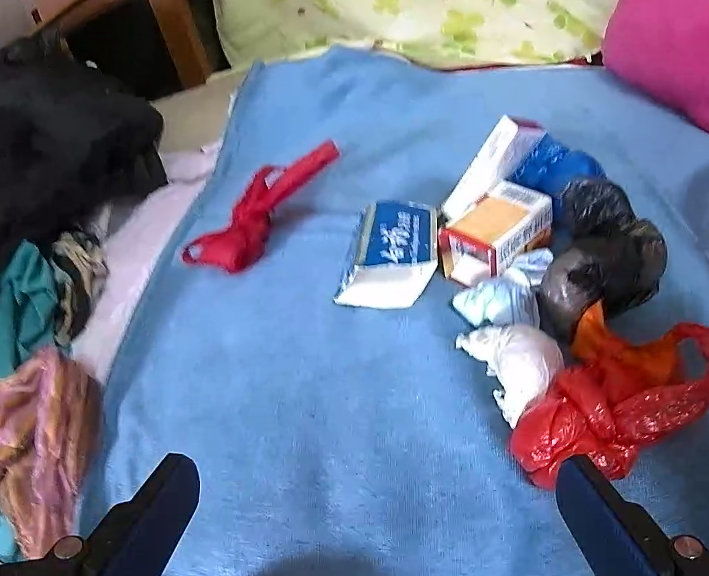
Question: Find the depth of the red plastic bag at <614, 407>.
Answer: 0.161 meters.

Question: Need depth of the surface at <238, 62> from the camera.
Answer: 0.971 meters.

Question: Please identify which of the surface at <357, 110> and the surface at <583, 114> is nearest the camera.
Answer: The surface at <583, 114>.

Question: How far is the surface at <300, 103> from me, looking through this camera?
Answer: 0.612 meters.

Question: Tell me the distance from the camera to the surface at <299, 88>.
Answer: 0.620 meters.

Question: I'd like the distance from the camera to the surface at <42, 401>.
Answer: 0.264 meters.

Question: Work out how far the surface at <326, 501> is from the camera's viewpoint.
Answer: 0.221 meters.

